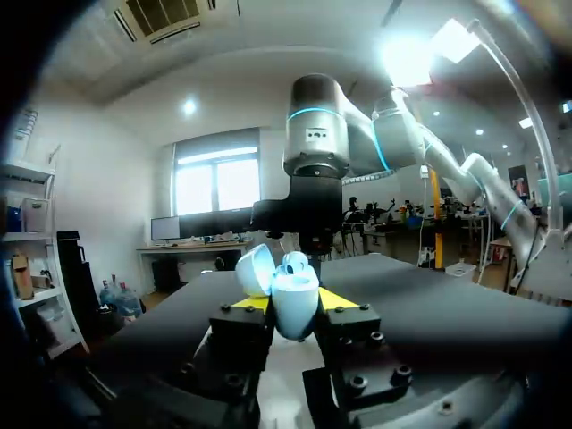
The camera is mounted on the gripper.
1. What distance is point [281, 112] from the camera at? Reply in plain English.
About 2.51m from the camera.
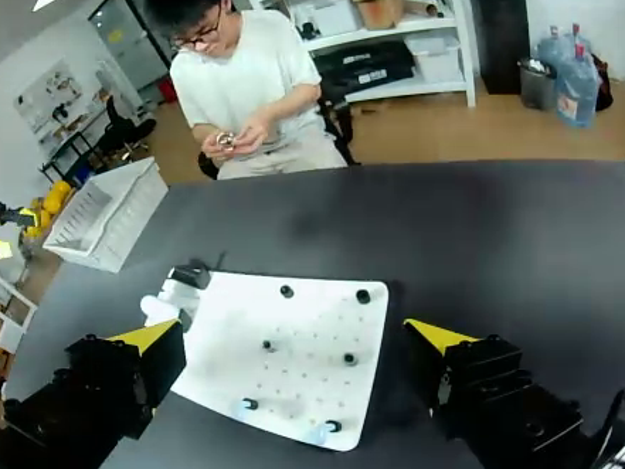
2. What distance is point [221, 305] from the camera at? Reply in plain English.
About 0.33m from the camera.
